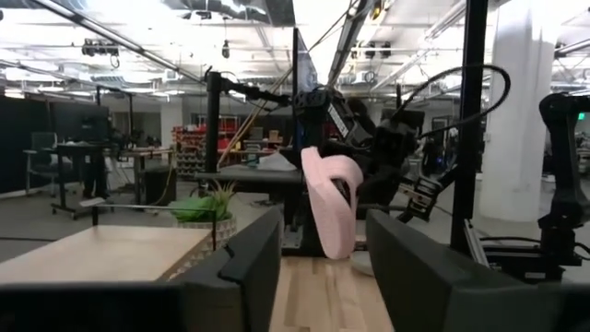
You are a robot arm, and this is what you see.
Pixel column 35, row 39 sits 4.1 m from the camera.
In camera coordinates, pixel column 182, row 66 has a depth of 4.7 m.
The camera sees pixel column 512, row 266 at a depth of 0.7 m.
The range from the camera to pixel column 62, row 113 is 4.0 m.
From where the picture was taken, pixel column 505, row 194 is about 3.2 m away.
